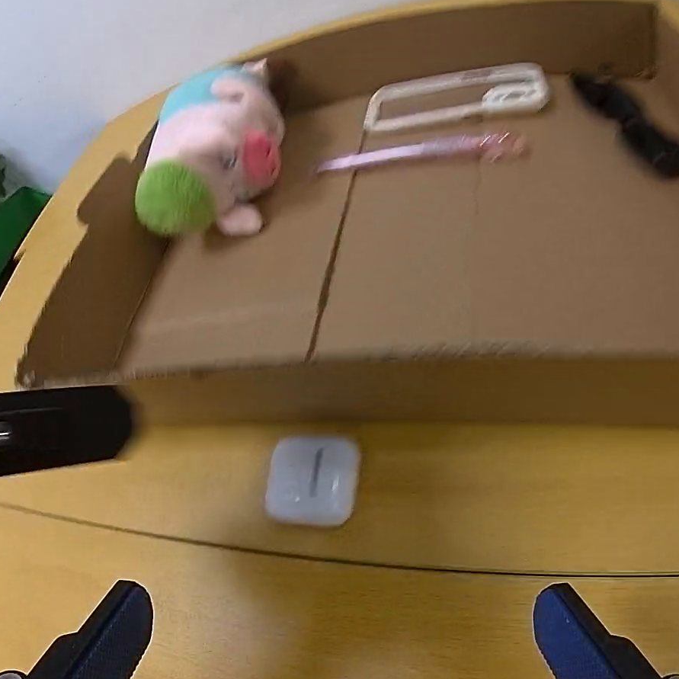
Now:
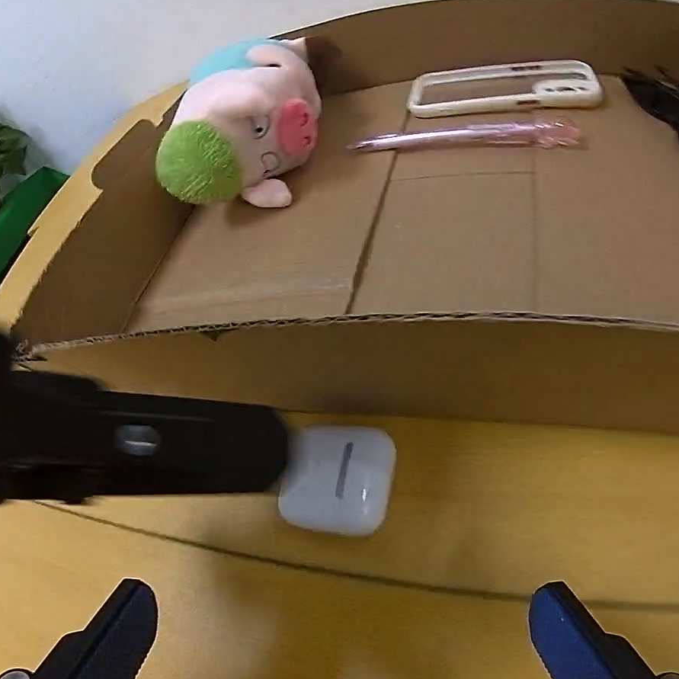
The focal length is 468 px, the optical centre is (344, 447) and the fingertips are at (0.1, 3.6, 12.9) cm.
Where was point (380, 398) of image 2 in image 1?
[344, 408]
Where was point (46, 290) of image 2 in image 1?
[46, 324]
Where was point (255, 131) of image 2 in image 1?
[223, 166]
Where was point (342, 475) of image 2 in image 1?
[315, 476]
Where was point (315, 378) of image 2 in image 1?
[285, 400]
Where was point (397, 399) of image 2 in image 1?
[359, 409]
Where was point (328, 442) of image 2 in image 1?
[301, 449]
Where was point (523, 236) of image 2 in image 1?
[468, 252]
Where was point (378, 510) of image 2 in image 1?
[347, 503]
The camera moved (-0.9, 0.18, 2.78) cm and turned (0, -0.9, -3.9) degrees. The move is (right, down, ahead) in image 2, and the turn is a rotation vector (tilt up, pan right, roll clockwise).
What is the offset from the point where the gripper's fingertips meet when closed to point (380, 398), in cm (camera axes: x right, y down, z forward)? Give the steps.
In image 1: (344, 408)
Lens distortion: small
Corrected for the turn = (344, 408) rotated by (0, 0.9, 3.9) degrees = (354, 408)
Shift in x = 354 - 380 = -26 px
Pixels from centre = 354 - 344 = 10 px
Depth = (focal length × move right - pixels from centre × move ahead) / shift = (468 × (-0.9) - 10 × 2.78) / (-26) = (-421.2 - 27.8) / (-26) = -449 / (-26) = 17.3 cm
Right of the camera = (x - centre x) × depth / focal length = (380 - 344) × 17.3 / 468 = 1.3 cm
Down from the camera = (y - centre y) × depth / focal length = (398 - 447) × 17.3 / 468 = -1.8 cm
From the fingertips = (right, down, depth) - fingertips = (1.3, -1.8, 17.3) - (0.1, 3.6, 12.9) = (1.2, -5.4, 4.4) cm
If I closed now, would that point be between the fingertips? no
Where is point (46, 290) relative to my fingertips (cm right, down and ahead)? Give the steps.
In image 1: (46, 324)
Lens distortion: too large to triangulate
Depth ≈ 23.4 cm
Right of the camera ≈ -18.4 cm
Down from the camera ≈ -9.7 cm
From the fingertips = (right, down, depth) - fingertips = (-18.4, -9.7, 23.4) - (0.1, 3.6, 12.9) = (-18.5, -13.3, 10.5) cm
If I closed now, would that point be between the fingertips? no
